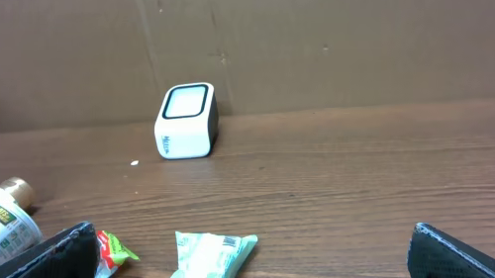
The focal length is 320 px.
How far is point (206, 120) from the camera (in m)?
0.51
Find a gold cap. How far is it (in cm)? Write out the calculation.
Location: (15, 187)
Endpoints: (6, 180), (32, 202)
Span in pixels = sqrt((32 - 6)**2 + (202 - 180)**2) = 34 px
True span ~ 4.6 cm
Depth = focal length * true span / span in pixels = 320 * 4.6 / 34 = 43.3 cm
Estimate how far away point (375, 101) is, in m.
0.60
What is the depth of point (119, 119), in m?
0.72
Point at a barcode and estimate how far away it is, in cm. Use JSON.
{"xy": [229, 240], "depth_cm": 30.1}
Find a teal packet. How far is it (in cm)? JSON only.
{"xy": [211, 253], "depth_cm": 28.9}
